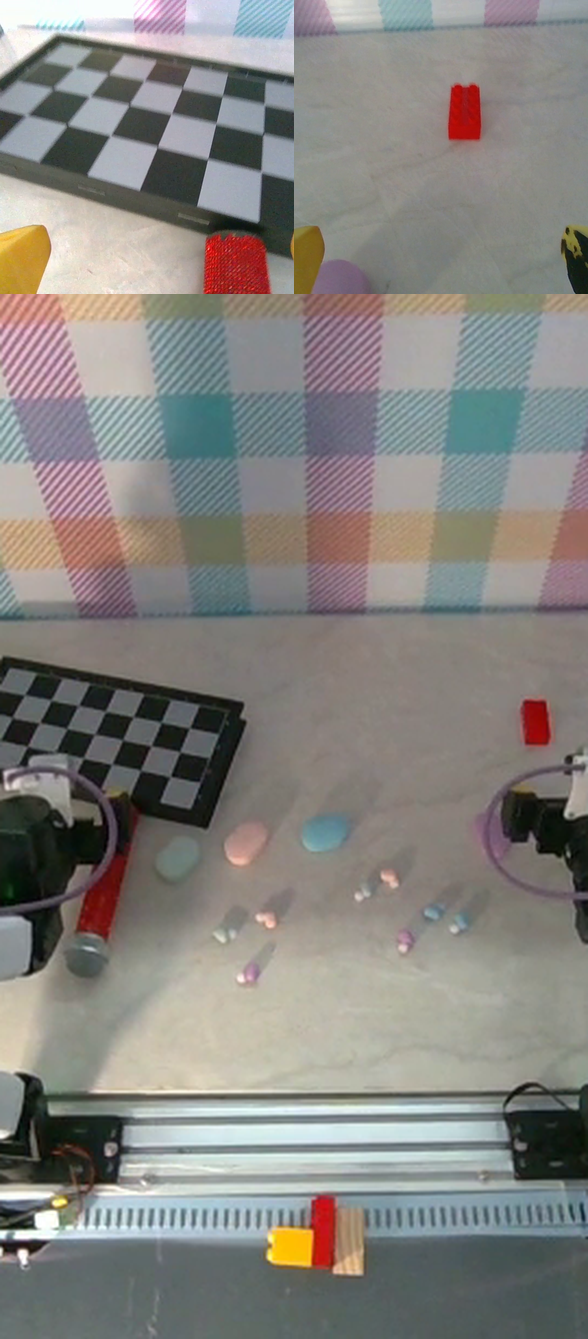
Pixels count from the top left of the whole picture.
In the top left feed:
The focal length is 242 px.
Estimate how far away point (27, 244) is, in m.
0.080
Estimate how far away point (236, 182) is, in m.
0.169
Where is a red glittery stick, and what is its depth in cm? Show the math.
Pixel: (235, 263)
Opposite edges: (204, 262), (266, 262)
Apparent span = 266 - 204 = 62 px
Physical span ~ 3.7 cm
Distance = focal length * physical span / apparent span = 242 * 3.7 / 62 = 14.4 cm
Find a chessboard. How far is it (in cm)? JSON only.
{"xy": [178, 128], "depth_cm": 20.2}
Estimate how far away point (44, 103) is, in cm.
21.8
